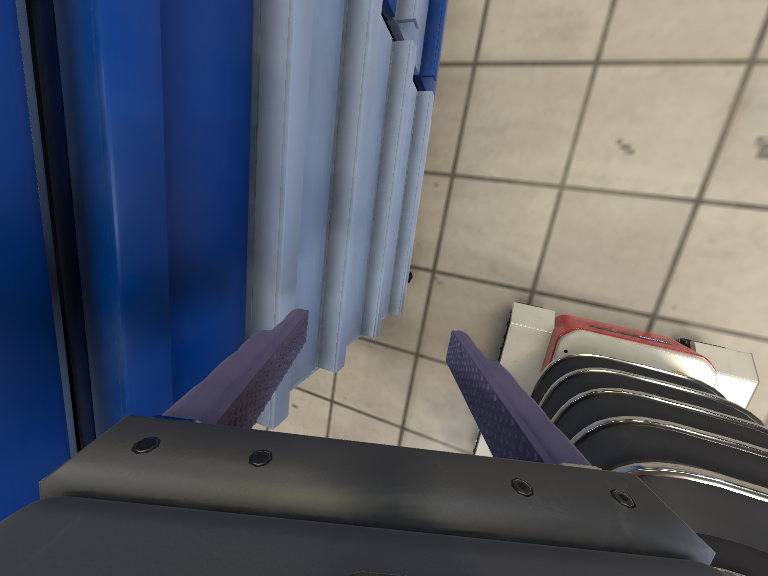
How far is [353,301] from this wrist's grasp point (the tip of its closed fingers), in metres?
0.28

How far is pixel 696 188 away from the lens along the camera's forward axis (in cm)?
72.0

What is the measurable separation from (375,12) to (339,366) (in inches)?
16.23

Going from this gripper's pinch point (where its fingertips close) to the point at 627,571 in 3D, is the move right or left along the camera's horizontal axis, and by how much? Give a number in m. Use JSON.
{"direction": "right", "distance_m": 0.046}

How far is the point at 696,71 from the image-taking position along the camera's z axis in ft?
2.25

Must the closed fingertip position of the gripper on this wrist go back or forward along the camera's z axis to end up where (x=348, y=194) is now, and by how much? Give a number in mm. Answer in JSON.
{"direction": "forward", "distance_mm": 140}

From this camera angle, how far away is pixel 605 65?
740mm

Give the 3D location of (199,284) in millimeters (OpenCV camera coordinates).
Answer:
(-132, -2, 208)

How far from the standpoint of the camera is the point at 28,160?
11.2cm

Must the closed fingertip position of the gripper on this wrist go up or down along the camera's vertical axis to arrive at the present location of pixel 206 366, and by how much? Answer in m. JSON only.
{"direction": "down", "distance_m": 0.027}

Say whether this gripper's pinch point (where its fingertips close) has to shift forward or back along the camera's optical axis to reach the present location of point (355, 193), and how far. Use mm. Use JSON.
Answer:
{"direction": "forward", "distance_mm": 139}

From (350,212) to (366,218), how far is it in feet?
0.39

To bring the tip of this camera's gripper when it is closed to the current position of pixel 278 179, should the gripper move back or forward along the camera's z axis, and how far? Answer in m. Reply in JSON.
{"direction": "forward", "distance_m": 0.024}

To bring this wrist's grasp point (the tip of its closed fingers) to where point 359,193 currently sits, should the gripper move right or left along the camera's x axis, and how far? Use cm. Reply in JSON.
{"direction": "left", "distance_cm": 2.6}

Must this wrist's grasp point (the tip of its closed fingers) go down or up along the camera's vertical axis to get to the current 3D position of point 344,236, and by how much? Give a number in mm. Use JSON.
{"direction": "up", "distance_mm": 97}

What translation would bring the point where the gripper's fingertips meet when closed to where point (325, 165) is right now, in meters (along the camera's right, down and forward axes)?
(-0.062, -0.172, 0.123)

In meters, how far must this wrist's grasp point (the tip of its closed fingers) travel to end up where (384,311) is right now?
0.45

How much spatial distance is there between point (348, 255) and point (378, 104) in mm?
242

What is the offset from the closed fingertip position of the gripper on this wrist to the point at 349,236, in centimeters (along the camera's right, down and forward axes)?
(-3.8, -9.6, 14.8)

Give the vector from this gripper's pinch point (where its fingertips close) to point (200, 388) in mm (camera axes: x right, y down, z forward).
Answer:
(-59, 1, -106)
